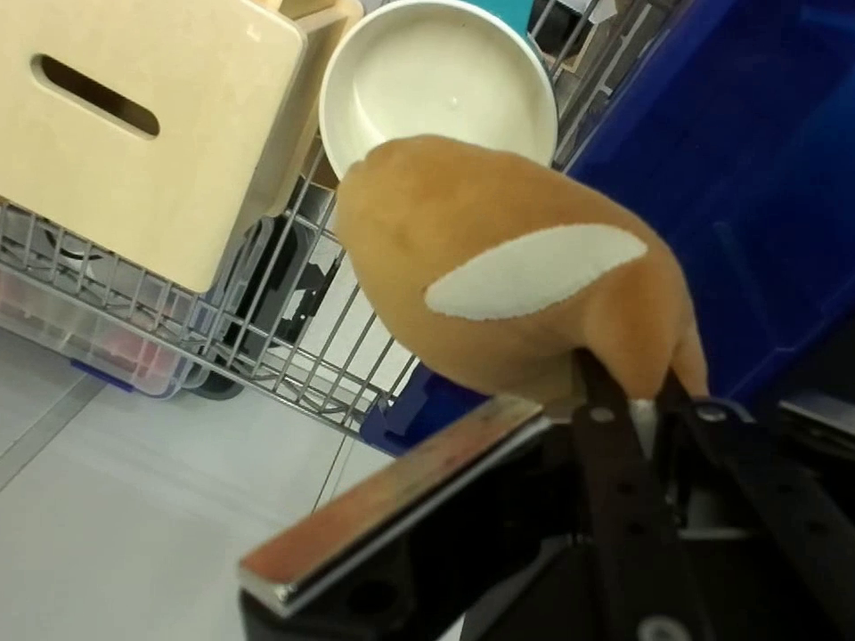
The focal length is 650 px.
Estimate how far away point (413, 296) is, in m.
0.154
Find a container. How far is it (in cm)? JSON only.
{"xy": [831, 205], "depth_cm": 33.6}
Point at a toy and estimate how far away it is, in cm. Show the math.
Position in the image: (475, 200)
Edge pixels: (335, 230), (696, 326)
Apparent size = √((696 − 335)² + (326 − 230)²) = 374 px
True size ≈ 9.2 cm
Depth = focal length × true size ÷ apparent size = 650 × 9.2 ÷ 374 = 16.0 cm
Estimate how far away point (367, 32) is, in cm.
33.7
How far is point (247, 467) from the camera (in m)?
1.129
